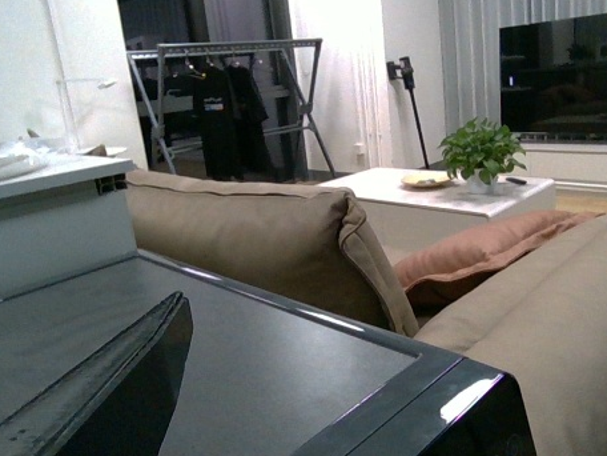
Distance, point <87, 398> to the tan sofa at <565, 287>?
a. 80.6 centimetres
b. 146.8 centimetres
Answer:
a.
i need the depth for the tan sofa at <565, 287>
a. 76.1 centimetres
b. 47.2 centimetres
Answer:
a.
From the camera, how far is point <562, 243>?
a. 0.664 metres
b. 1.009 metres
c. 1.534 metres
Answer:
b.
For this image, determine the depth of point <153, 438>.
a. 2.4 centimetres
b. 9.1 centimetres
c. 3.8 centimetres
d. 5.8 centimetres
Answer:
b.
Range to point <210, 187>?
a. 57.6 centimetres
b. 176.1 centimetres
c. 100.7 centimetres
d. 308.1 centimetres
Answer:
c.
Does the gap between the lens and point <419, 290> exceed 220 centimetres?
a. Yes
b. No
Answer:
b.
